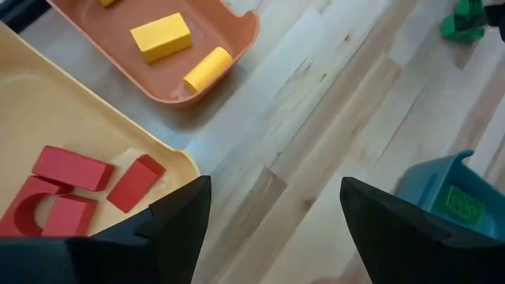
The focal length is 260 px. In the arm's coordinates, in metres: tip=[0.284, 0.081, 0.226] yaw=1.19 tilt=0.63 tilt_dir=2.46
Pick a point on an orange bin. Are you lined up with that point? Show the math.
Orange bin: pixel (229, 47)
Where the gripper would land, going straight down: (227, 202)
Error right in the picture ≈ -0.005 m
Error up in the picture ≈ 0.194 m
Picture right, in the arm's axes = (cos(yaw), sin(yaw)) = (cos(1.19), sin(1.19)) = (0.372, 0.928)
Picture up, in the arm's axes = (-sin(yaw), cos(yaw)) = (-0.928, 0.372)
Move = error right × picture right + error up × picture up = -0.005 × (0.372, 0.928) + 0.194 × (-0.928, 0.372) = (-0.182, 0.068) m
Goal = tip + move = (0.284, 0.081) + (-0.182, 0.068) = (0.102, 0.149) m
Distance to move = √((-0.182)² + 0.068²) = 0.194 m
Lined up (within 0.02 m)? 0.194 ≥ 0.02, so no
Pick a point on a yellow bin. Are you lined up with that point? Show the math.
Yellow bin: pixel (47, 110)
Where the gripper would land, going straight down: (227, 202)
Error right in the picture ≈ -0.203 m
Error up in the picture ≈ 0.098 m
Picture right, in the arm's axes = (cos(yaw), sin(yaw)) = (cos(1.19), sin(1.19)) = (0.372, 0.928)
Picture up, in the arm's axes = (-sin(yaw), cos(yaw)) = (-0.928, 0.372)
Move = error right × picture right + error up × picture up = -0.203 × (0.372, 0.928) + 0.098 × (-0.928, 0.372) = (-0.166, -0.152) m
Goal = tip + move = (0.284, 0.081) + (-0.166, -0.152) = (0.118, -0.071) m
Distance to move = √((-0.166)² + (-0.152)²) = 0.225 m
Lined up (within 0.02 m)? 0.225 ≥ 0.02, so no
